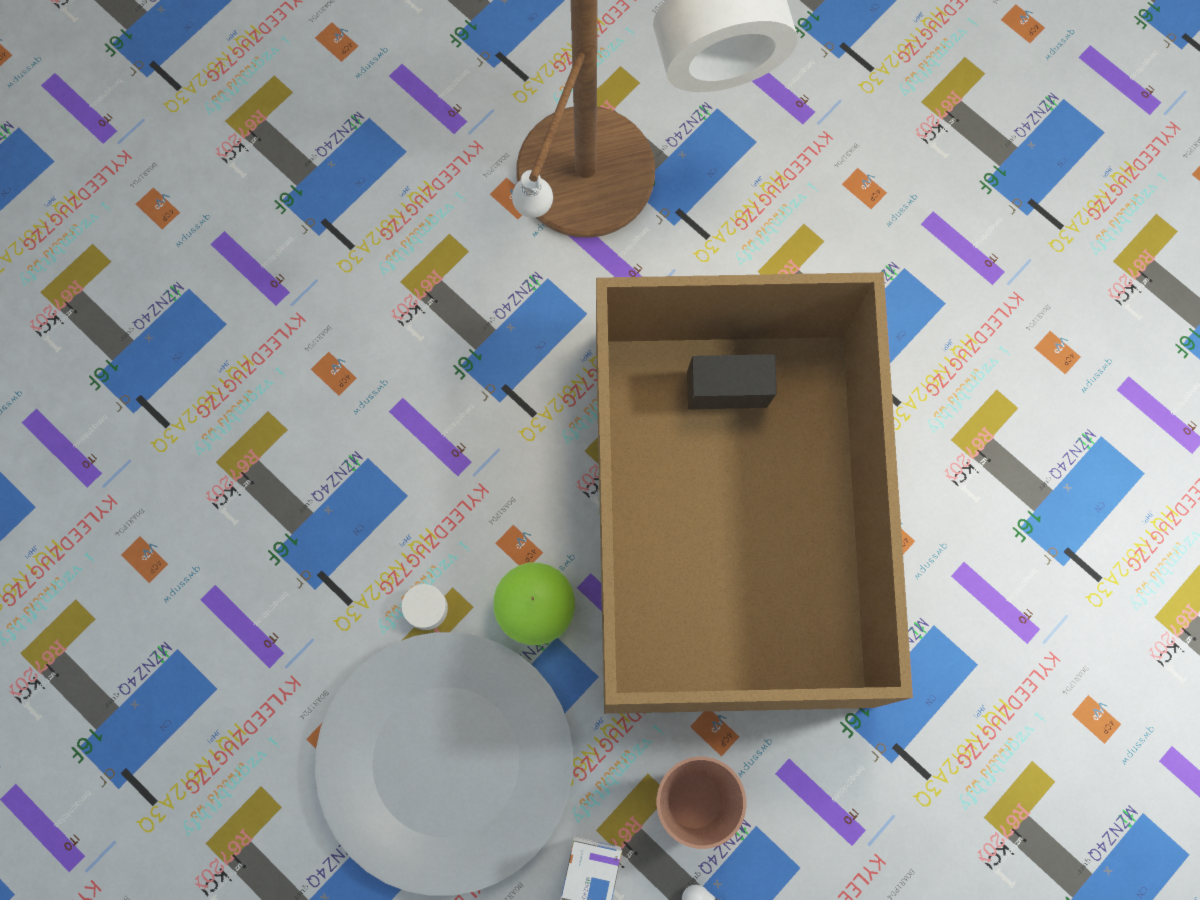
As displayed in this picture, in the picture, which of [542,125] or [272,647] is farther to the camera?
[542,125]

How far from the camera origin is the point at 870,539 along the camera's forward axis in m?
1.359

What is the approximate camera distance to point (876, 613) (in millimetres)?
1338

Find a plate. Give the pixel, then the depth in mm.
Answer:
(444,763), 1384 mm

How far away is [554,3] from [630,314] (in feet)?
1.301

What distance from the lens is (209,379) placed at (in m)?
1.471

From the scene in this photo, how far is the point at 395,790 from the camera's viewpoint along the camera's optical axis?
137.8 centimetres

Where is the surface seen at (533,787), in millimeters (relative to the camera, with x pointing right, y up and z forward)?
(-63, -317, 1374)

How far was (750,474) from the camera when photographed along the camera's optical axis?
1449 millimetres

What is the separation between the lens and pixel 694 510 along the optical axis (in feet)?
4.726

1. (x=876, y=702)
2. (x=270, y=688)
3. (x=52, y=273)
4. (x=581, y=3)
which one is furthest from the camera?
(x=52, y=273)

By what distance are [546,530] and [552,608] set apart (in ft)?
0.357

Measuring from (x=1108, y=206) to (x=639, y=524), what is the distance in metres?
0.593

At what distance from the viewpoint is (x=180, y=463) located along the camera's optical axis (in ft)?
4.761

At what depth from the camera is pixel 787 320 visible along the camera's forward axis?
1.423m

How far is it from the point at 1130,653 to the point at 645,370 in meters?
0.547

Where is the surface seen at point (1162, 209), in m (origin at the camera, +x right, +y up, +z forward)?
(0.584, 0.250, 1.517)
